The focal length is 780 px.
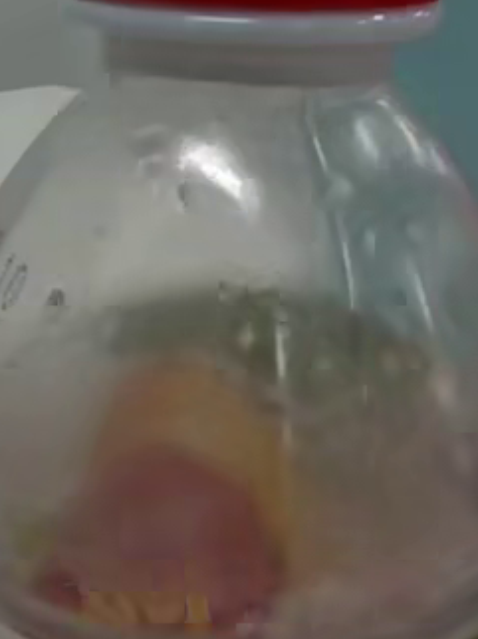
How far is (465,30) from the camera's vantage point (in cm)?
26.4

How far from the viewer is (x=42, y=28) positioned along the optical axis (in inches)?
52.47

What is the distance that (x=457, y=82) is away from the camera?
0.274 metres

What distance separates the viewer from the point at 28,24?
4.314 feet

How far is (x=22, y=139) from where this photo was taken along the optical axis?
0.659 metres

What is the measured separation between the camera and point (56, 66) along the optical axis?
1379 millimetres
